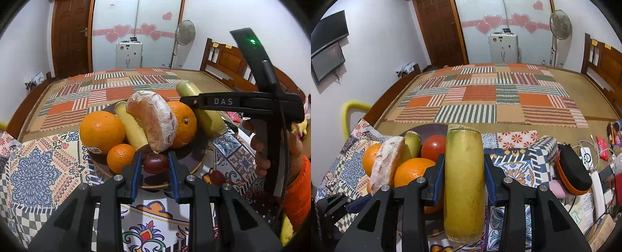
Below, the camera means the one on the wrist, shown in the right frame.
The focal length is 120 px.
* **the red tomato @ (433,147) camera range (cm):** 14.6
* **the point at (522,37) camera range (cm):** 122.3
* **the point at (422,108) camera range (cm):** 65.6
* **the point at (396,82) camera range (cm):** 85.3
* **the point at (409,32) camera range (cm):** 161.4
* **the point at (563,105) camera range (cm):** 46.4
